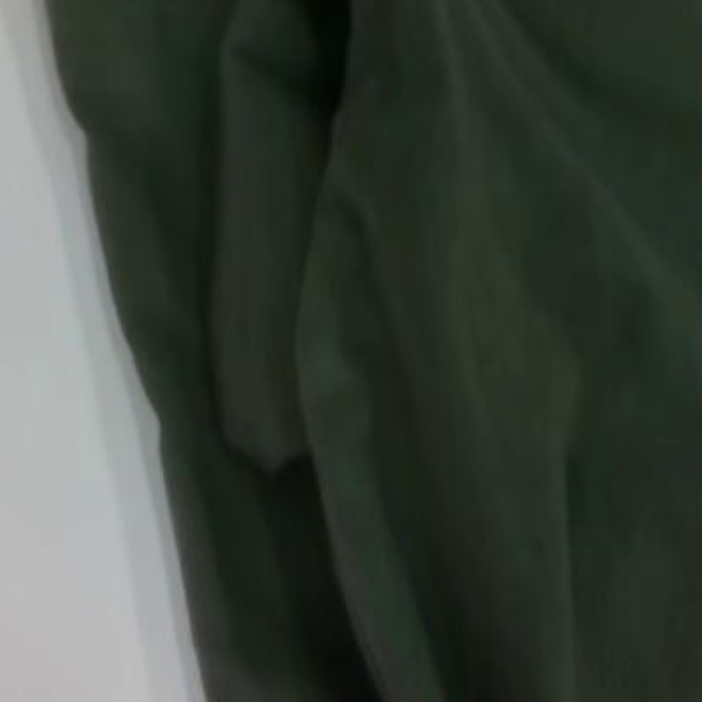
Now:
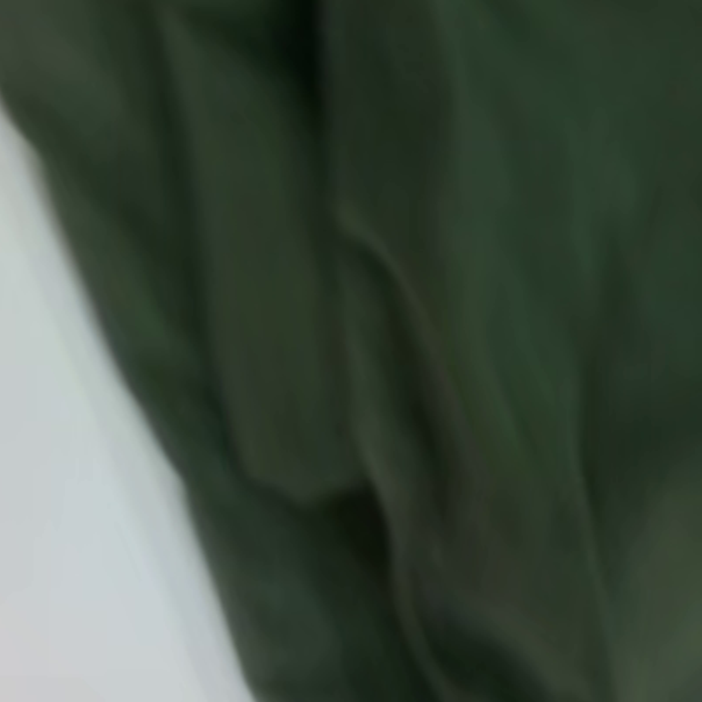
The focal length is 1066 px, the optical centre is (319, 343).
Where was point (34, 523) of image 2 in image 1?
out of view
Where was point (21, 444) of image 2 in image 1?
out of view
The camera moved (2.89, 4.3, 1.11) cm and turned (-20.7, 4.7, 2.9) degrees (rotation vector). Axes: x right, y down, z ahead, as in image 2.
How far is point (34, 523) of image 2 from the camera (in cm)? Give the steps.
In image 1: out of view, so can't triangulate
Depth by eye ~ 19.2 cm
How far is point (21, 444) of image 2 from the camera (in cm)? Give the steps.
In image 1: out of view, so can't triangulate
Depth by eye ~ 19.1 cm
